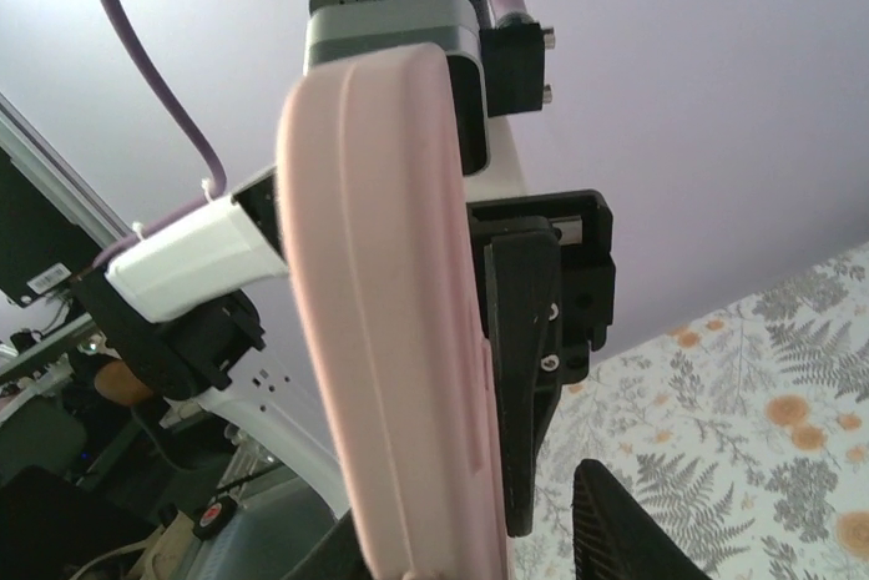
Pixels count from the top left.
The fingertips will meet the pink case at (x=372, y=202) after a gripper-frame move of 1 cm to the left, 6 cm up and 2 cm back.
